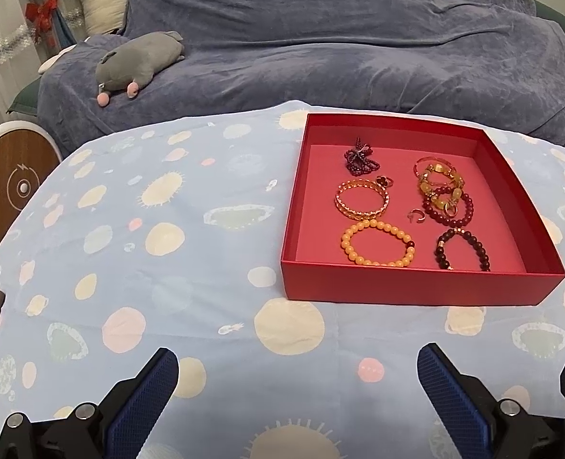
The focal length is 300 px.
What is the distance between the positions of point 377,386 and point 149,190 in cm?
34.8

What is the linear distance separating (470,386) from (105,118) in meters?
1.192

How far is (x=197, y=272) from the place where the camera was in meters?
0.263

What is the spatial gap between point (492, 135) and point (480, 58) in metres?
0.800

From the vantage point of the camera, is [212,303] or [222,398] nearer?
[222,398]

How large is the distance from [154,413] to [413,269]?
17.1 cm

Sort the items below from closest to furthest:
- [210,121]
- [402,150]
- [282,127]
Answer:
[402,150], [282,127], [210,121]

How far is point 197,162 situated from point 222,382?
11.73 inches

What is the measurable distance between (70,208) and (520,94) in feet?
4.235

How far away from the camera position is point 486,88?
72.8cm

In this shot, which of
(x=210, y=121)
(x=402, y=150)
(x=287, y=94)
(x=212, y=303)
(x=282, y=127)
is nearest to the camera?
(x=212, y=303)

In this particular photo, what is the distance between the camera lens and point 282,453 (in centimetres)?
15.1

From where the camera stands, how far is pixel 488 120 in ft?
2.484

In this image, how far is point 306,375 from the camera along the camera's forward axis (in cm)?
18.9

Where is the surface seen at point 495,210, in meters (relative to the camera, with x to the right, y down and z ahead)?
(0.246, -0.029, 0.277)

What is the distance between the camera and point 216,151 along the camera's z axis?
1.341 feet

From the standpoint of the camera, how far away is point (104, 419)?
0.053m

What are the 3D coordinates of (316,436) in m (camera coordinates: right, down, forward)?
(0.021, 0.135, 0.157)

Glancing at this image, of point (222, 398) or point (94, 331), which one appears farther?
point (94, 331)

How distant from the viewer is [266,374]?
19.2 cm

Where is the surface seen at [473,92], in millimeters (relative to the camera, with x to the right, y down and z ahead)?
(606, -465, 734)

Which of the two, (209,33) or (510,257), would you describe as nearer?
(510,257)

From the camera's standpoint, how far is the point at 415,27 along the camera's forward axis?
3.056 ft
